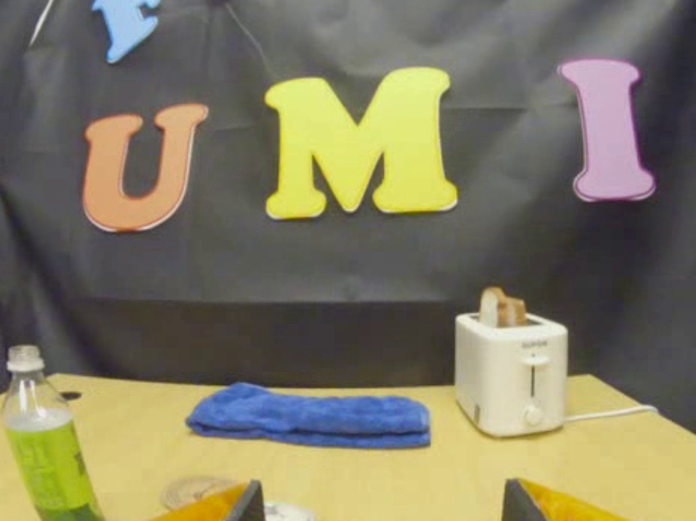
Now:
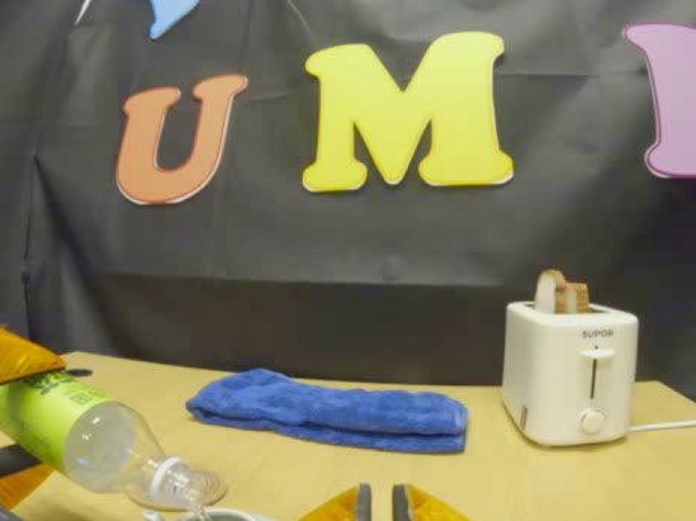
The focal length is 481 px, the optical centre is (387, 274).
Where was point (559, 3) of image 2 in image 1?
[501, 37]
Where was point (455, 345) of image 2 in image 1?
[410, 352]
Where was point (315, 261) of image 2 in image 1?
[282, 282]
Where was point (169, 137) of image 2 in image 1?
[133, 165]
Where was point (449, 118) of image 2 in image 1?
[400, 150]
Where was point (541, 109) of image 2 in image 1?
[482, 140]
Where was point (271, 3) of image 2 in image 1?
[228, 31]
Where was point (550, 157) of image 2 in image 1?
[490, 184]
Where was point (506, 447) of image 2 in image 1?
[465, 440]
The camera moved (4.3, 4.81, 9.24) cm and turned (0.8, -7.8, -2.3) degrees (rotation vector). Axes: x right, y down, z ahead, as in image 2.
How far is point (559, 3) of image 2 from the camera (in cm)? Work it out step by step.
In image 1: (501, 37)
Lens distortion: too large to triangulate
Estimated depth ≈ 68.4 cm
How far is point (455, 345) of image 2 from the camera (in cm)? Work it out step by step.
In image 1: (410, 352)
Lens distortion: too large to triangulate
Estimated depth ≈ 71.8 cm
